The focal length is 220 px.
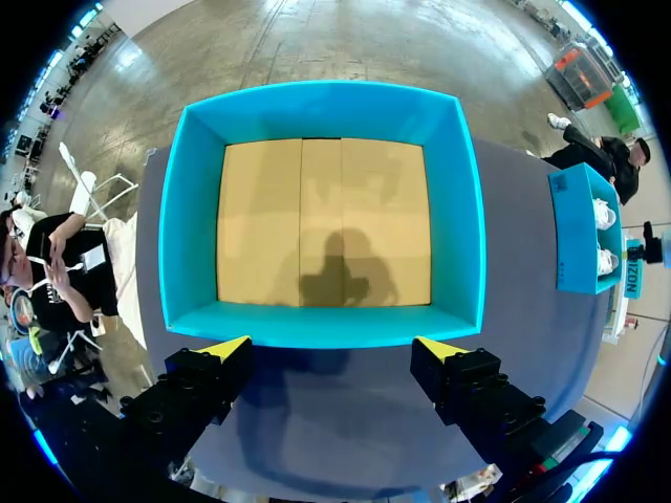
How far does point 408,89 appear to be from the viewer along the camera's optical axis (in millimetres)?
205

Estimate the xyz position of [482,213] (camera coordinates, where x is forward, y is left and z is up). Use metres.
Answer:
(0.205, -0.168, 0.049)

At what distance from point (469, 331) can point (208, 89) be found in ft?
6.388

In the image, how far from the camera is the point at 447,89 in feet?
3.574

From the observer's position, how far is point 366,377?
1.126ft

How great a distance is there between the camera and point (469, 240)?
0.227m

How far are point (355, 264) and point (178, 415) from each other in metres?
0.311

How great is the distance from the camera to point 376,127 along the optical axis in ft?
0.987

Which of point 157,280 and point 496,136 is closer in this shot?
point 157,280

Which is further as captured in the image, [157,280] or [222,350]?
[157,280]

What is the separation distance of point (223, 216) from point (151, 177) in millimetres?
238

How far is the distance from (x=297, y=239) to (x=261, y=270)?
0.076 metres

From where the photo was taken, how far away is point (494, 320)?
1.131 feet

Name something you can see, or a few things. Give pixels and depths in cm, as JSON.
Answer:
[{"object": "brown cardboard floor", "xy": [324, 219], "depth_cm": 33.9}]

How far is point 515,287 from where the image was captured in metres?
0.345

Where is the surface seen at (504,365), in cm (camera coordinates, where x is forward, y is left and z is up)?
(34.5, -38.8, -24.6)

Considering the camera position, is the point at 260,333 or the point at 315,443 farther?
the point at 315,443

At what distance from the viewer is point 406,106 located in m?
0.240
